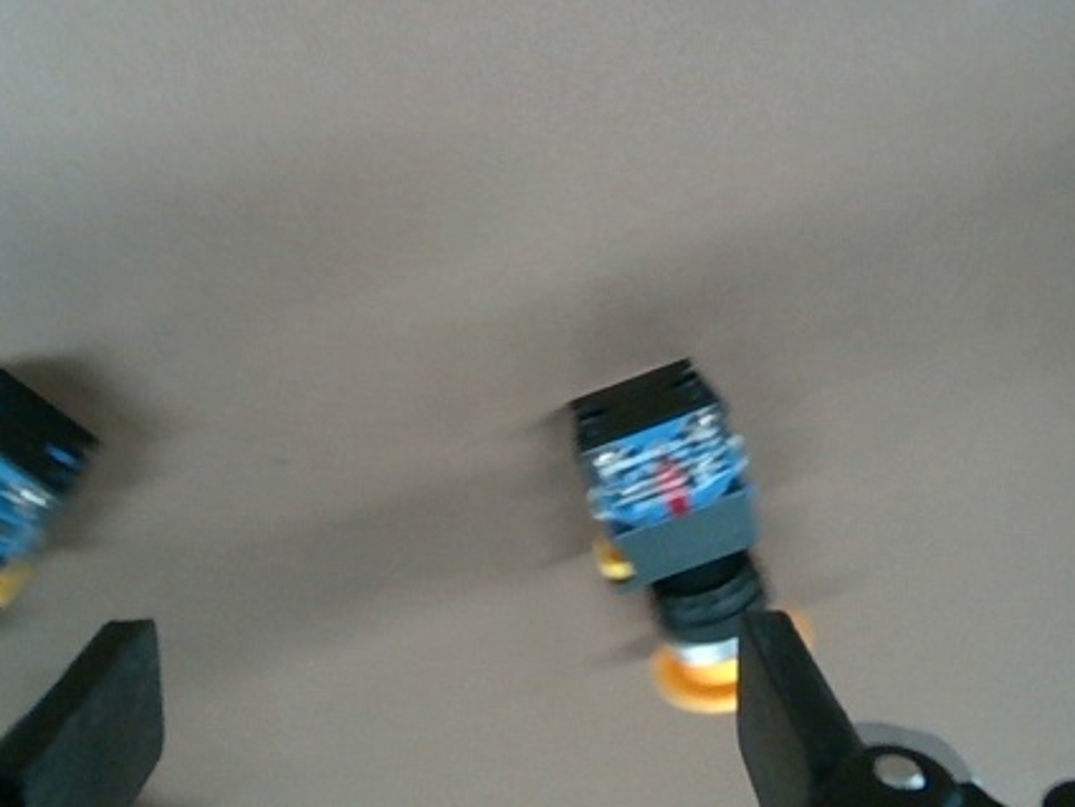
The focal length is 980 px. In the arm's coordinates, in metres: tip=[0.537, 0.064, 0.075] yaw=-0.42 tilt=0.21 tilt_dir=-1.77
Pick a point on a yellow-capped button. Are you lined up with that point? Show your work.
Yellow-capped button: at (674, 517)
Where the gripper would land: (459, 420)
Gap right in the image ~ 0.049 m
Gap up in the image ~ -0.013 m
Image right, in the arm's axes = (cos(yaw), sin(yaw)) = (cos(-0.42), sin(-0.42)) = (0.913, -0.408)
Image up, in the arm's axes = (-sin(yaw), cos(yaw)) = (0.408, 0.913)
Move = gap right * image right + gap up * image up = 0.049 * (0.913, -0.408) + (-0.013) * (0.408, 0.913) = (0.039, -0.032) m
Target = tip + move = (0.537, 0.064) + (0.039, -0.032) = (0.576, 0.032) m
Length of the move = sqrt(0.039**2 + (-0.032)**2) = 0.050 m
Lined up (within 0.02 m)? 0.050 >= 0.02, so no
